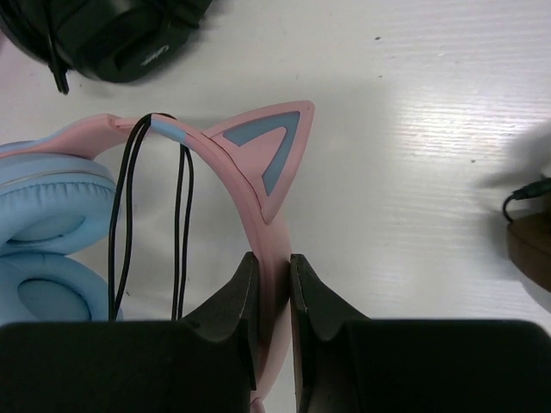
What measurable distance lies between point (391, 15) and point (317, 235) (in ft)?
0.523

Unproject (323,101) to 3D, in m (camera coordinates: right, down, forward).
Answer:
(0.029, -0.077, 0.240)

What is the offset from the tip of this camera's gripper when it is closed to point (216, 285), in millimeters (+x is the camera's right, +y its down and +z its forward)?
(-55, 44, 149)

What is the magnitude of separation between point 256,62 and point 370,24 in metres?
0.082

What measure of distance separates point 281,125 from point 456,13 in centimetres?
16.2

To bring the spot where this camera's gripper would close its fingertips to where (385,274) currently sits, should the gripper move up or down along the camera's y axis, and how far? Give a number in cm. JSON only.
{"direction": "down", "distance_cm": 2.8}

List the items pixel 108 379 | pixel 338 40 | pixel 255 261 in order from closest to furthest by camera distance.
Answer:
pixel 108 379 → pixel 255 261 → pixel 338 40

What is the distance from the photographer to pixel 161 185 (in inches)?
11.35

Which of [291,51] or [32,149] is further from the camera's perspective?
[291,51]

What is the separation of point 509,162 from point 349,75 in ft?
0.393

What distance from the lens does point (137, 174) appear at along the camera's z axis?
11.47 inches

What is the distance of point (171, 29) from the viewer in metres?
0.211

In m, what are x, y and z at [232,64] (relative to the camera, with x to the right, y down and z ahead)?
(-0.036, -0.109, 0.250)

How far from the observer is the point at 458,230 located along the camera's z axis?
238 mm

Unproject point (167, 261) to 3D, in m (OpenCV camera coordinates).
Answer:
(-0.103, 0.045, 0.305)

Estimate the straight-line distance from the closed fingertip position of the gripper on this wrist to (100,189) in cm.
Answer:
11.0

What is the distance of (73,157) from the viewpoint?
174mm

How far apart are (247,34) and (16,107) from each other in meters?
0.229

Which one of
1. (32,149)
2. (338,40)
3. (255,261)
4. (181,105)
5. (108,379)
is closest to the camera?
(108,379)

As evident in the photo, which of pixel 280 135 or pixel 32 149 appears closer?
pixel 280 135

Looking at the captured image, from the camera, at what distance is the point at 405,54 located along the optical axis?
22.1cm

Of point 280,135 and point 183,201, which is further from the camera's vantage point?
point 183,201

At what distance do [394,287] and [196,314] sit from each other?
0.209m

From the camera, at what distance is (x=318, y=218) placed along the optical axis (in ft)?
0.856

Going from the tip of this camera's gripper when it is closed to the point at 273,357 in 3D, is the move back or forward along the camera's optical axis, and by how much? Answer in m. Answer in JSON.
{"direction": "back", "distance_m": 0.021}

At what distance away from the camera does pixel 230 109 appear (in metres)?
0.258

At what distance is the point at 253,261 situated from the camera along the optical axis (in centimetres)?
12.8
